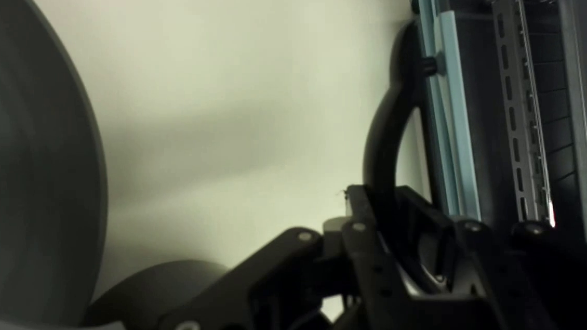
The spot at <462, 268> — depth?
10.1 centimetres

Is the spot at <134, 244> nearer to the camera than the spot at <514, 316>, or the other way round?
the spot at <514, 316>

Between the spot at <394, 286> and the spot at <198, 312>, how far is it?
4.7 centimetres

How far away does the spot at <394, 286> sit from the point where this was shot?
9.1 centimetres

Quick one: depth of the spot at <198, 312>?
9.0 centimetres

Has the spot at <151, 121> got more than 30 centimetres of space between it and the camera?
nope

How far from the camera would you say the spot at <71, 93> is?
15.6 centimetres

